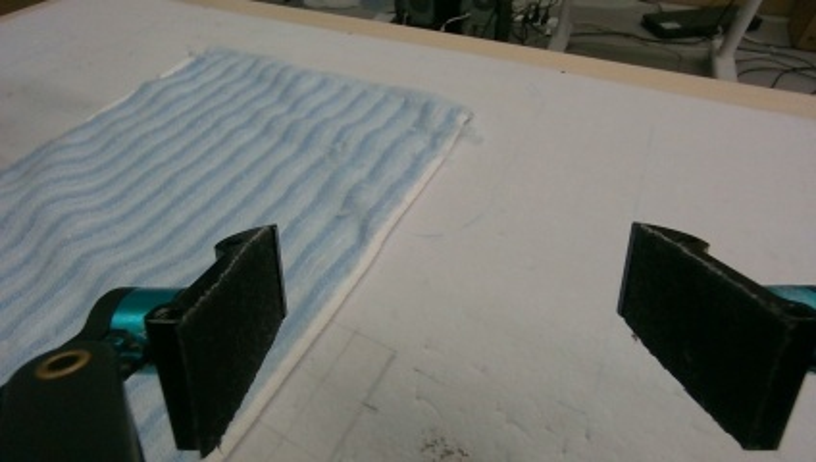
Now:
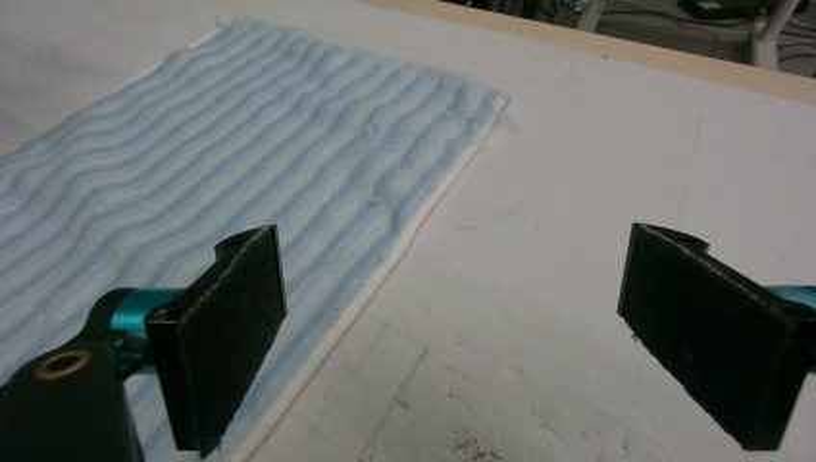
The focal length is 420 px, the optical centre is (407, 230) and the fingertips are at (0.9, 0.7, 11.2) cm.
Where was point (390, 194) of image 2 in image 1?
[357, 207]
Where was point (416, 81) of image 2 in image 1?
[383, 101]
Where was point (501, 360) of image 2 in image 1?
[467, 361]
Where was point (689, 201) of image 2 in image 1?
[644, 202]
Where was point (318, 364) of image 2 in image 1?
[287, 374]
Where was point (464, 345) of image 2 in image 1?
[431, 348]
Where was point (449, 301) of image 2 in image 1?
[416, 306]
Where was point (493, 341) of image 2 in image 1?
[459, 342]
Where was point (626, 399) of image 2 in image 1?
[588, 391]
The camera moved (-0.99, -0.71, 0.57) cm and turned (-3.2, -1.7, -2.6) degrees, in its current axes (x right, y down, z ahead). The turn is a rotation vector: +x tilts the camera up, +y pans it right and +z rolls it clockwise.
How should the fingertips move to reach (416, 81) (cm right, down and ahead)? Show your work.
Same point in image 1: (383, 101)
Lens distortion: small
Without the rotation = (383, 101) rotated by (3.2, 1.7, 2.6) degrees = (402, 74)
Disparity in x = 402 − 416 = -14 px
Pixels from centre = 402 − 407 = -5 px
Depth = (focal length × move right − pixels from centre × move ahead) ÷ disparity = (420 × (-0.99) − (-5) × 0.57) ÷ (-14) = (-415.8 − (-2.85)) ÷ (-14) = -412.95 ÷ (-14) = 29.5 cm
Right of the camera = (x − centre x) × depth ÷ focal length = (416 − 407) × 29.5 ÷ 420 = 0.6 cm
Down from the camera = (y − centre y) × depth ÷ focal length = (81 − 230) × 29.5 ÷ 420 = -10.5 cm
Offset = (right, down, depth) − fingertips = (0.6, -10.5, 29.5) − (0.9, 0.7, 11.2) = (-0.3, -11.2, 18.3) cm
Between the fingers? no
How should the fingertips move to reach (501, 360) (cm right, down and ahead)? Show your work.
Same point in image 1: (467, 361)
Lens distortion: small
Without the rotation = (467, 361) rotated by (3.2, 1.7, 2.6) degrees = (473, 339)
Disparity in x = 473 − 501 = -28 px
Pixels from centre = 473 − 407 = 66 px
Depth = (focal length × move right − pixels from centre × move ahead) ÷ disparity = (420 × (-0.99) − 66 × 0.57) ÷ (-28) = (-415.8 − 37.62) ÷ (-28) = -453.42 ÷ (-28) = 16.2 cm
Right of the camera = (x − centre x) × depth ÷ focal length = (501 − 407) × 16.2 ÷ 420 = 3.6 cm
Down from the camera = (y − centre y) × depth ÷ focal length = (360 − 230) × 16.2 ÷ 420 = 5.0 cm
Offset = (right, down, depth) − fingertips = (3.6, 5.0, 16.2) − (0.9, 0.7, 11.2) = (2.7, 4.3, 5.0) cm
Between the fingers? no
